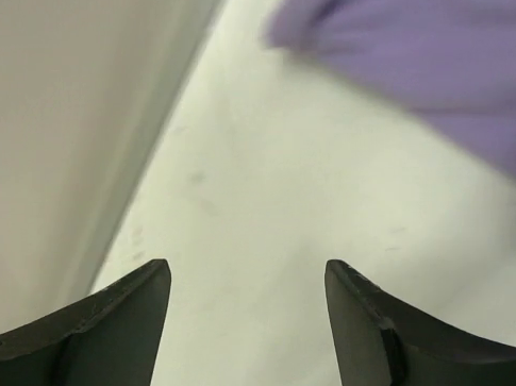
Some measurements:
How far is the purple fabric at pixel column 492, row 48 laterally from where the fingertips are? Right by 0.107m
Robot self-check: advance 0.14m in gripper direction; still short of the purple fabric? No
